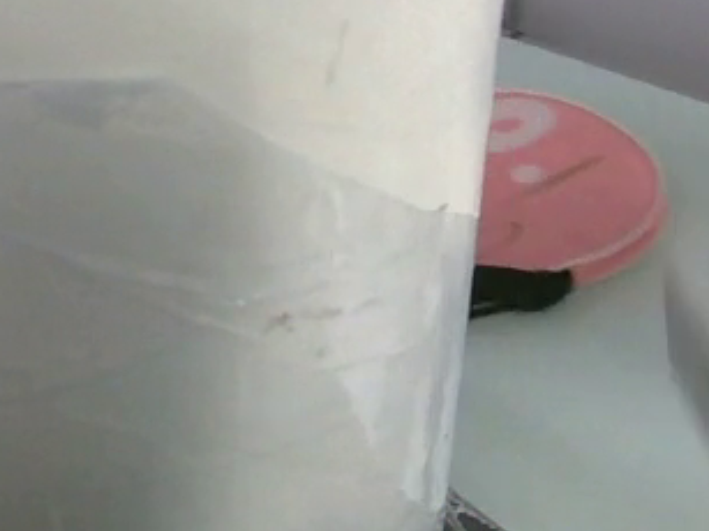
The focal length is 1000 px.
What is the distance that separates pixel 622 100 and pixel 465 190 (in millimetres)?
803

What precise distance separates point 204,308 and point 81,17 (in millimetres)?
21

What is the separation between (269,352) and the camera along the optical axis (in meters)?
0.07

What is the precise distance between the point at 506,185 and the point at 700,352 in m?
0.52

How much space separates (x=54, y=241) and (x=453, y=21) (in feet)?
0.10

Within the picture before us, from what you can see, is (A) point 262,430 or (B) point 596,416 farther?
(B) point 596,416

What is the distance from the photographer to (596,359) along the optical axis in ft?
1.94

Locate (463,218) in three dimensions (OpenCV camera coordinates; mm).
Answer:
(8, -4, 82)

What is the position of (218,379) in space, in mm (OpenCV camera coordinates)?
(-10, 8, 70)

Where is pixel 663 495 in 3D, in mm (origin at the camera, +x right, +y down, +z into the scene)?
(151, 115, 511)

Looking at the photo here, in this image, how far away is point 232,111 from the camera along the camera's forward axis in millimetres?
63

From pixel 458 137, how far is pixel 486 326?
0.55 m

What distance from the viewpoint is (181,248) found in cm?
6.6

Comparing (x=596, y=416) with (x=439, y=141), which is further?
(x=596, y=416)

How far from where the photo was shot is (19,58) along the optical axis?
0.195 feet

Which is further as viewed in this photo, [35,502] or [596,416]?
[596,416]

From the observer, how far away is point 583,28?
987mm

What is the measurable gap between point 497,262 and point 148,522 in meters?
0.57

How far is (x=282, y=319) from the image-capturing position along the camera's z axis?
0.232 ft

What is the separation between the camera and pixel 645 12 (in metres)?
0.93

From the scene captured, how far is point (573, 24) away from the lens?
3.263ft
